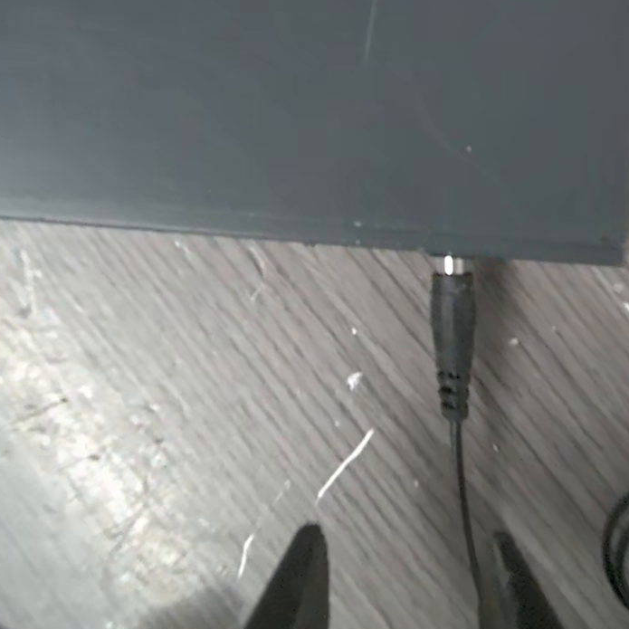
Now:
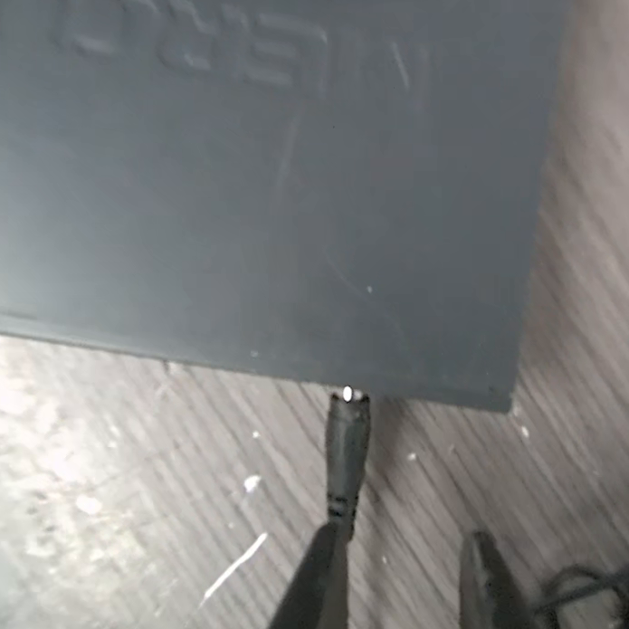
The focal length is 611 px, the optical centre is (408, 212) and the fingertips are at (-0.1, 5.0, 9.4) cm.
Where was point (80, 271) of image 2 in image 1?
[168, 155]
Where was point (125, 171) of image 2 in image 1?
[208, 59]
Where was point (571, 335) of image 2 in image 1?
out of view
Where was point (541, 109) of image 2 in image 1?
out of view
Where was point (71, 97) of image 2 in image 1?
out of view
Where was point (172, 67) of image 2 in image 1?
out of view
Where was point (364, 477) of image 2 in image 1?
[473, 356]
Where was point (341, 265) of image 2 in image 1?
[432, 128]
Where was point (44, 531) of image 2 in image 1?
[155, 443]
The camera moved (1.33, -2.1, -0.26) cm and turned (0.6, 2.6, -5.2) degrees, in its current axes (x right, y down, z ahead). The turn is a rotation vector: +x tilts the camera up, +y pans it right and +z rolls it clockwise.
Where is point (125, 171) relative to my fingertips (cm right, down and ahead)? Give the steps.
Match in image 1: (208, 59)
Lens distortion: small
With the camera's turn undone = (208, 59) rotated by (-0.6, -2.6, 5.2) degrees = (192, 44)
Disparity in y = 44 - 171 = -127 px
Pixels from centre = 44 - 212 = -168 px
Depth = (focal length * move down - pixels from centre * move ahead) / disparity = (611 * (-2.1) - (-168) * (-0.26)) / (-127) = (-1283.1 - 43.68) / (-127) = -1326.78 / (-127) = 10.4 cm
Right of the camera = (x - centre x) * depth / focal length = (125 - 408) * 10.4 / 611 = -4.8 cm
Down from the camera = (y - centre y) * depth / focal length = (171 - 212) * 10.4 / 611 = -0.7 cm
From the fingertips = (right, down, depth) - fingertips = (-4.8, -0.7, 10.4) - (-0.1, 5.0, 9.4) = (-4.7, -5.7, 1.0) cm
Between the fingers? no
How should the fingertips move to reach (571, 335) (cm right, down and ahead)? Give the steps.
Match in image 1: out of view, so can't triangulate
Depth by eye ≈ 13.5 cm
Right of the camera = (x - centre x) * depth / focal length = (571 - 408) * 13.5 / 611 = 3.6 cm
Down from the camera = (y - centre y) * depth / focal length = (335 - 212) * 13.5 / 611 = 2.7 cm
From the fingertips = (right, down, depth) - fingertips = (3.6, 2.7, 13.5) - (-0.1, 5.0, 9.4) = (3.7, -2.3, 4.1) cm
Between the fingers? no
